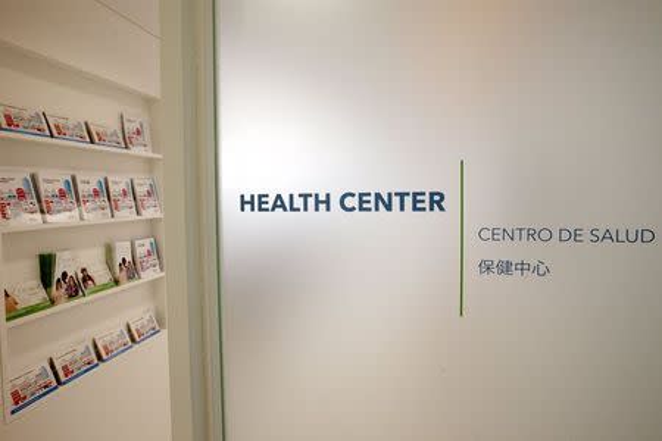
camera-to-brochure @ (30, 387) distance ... 4.7 feet
